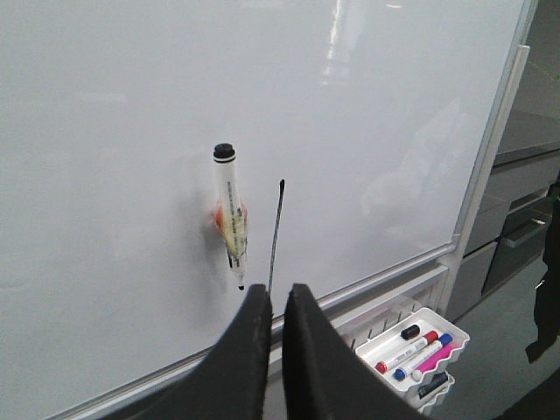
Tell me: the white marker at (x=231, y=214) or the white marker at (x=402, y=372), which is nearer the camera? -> The white marker at (x=231, y=214)
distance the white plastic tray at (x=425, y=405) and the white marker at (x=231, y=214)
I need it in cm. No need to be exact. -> Roughly 52 cm
